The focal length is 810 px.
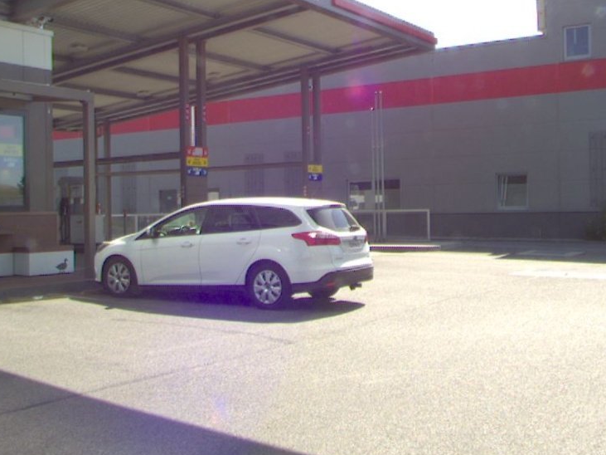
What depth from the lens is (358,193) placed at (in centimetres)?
3368

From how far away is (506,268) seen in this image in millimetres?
18307

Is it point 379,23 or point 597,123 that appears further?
point 597,123

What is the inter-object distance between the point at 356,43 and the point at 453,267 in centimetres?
974

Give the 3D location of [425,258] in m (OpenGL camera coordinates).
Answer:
(3.21, -0.77, -21.56)

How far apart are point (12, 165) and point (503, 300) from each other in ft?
34.3

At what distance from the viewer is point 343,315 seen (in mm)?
10812

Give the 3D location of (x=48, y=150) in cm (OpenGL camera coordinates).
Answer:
(-478, 138, -1510)

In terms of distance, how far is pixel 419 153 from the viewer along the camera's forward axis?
32.0 meters

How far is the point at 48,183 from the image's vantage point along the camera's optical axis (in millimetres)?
15072

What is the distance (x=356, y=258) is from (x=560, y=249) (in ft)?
51.2

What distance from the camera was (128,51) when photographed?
898 inches

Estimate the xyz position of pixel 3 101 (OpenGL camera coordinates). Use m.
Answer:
(-5.32, 2.15, -14.26)

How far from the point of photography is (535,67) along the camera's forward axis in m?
29.4

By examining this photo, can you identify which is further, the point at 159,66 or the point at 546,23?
the point at 546,23

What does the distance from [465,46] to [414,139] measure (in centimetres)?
396

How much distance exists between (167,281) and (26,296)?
6.62 feet

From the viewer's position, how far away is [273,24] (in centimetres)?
2099

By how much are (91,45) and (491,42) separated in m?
15.0

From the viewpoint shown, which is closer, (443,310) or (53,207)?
(443,310)

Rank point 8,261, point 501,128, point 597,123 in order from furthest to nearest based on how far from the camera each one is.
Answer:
point 501,128 > point 597,123 > point 8,261

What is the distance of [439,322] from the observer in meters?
10.3

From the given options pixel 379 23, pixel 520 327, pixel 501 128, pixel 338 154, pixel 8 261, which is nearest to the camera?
pixel 520 327
